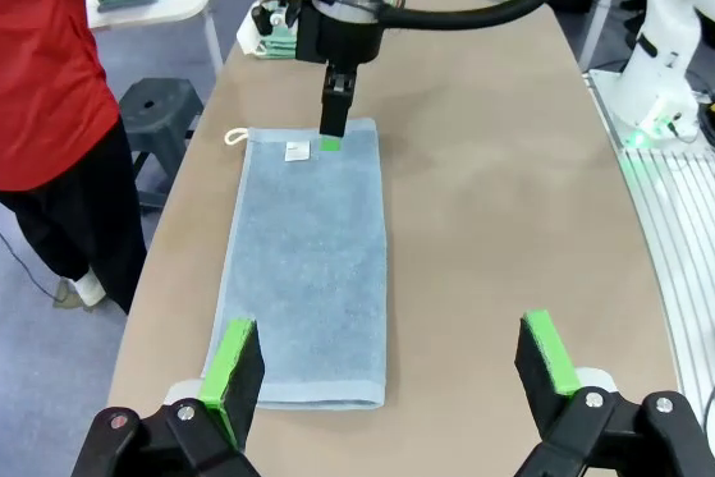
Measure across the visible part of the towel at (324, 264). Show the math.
Actual size ≈ 17.6 cm
Edges: (225, 264), (385, 264)
Apparent size = 385 - 225 = 160 px
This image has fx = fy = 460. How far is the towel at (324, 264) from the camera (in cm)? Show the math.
Depth = focal length · actual size / apparent size = 460 · 17.6 / 160 = 50.6 cm
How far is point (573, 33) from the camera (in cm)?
243.9
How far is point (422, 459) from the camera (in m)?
0.37
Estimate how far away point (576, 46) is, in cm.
233.6
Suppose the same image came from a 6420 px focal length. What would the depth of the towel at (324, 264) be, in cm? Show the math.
Depth = focal length · actual size / apparent size = 6420 · 17.6 / 160 = 706.2 cm
